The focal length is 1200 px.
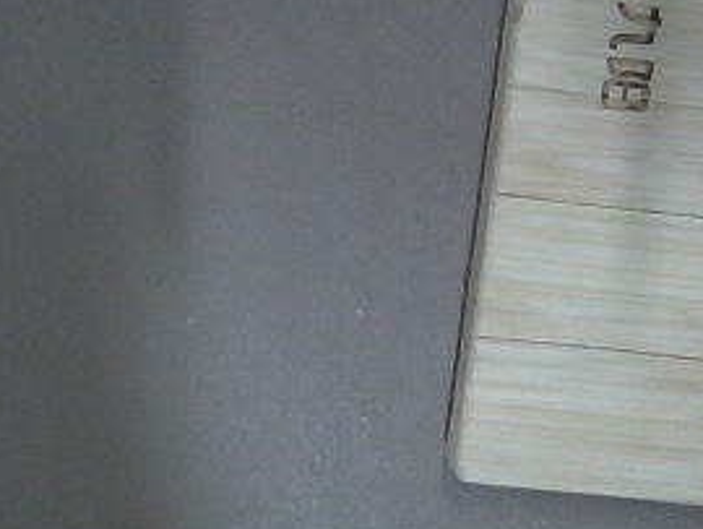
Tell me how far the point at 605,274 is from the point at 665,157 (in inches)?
1.08

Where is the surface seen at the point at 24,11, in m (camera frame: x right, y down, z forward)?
(-0.070, -0.054, 0.258)

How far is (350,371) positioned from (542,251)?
0.175 ft

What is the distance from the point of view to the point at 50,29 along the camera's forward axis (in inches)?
10.18

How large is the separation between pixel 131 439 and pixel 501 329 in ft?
0.29

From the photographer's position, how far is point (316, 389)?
27.7cm

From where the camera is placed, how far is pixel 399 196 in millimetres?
268

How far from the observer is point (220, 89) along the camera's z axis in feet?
0.86

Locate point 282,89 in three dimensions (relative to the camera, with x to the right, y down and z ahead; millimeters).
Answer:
(-15, -38, 262)

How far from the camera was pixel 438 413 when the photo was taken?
279mm

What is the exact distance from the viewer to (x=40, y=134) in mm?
263

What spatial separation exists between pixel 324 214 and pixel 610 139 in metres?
0.06

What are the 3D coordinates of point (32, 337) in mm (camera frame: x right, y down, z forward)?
(-72, 16, 272)

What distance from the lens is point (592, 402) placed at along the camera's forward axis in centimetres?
26.2

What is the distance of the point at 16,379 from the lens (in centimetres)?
27.4

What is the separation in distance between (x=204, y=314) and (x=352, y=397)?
3.9 cm

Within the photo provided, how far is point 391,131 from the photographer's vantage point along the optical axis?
0.869 ft

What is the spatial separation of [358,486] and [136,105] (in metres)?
0.10
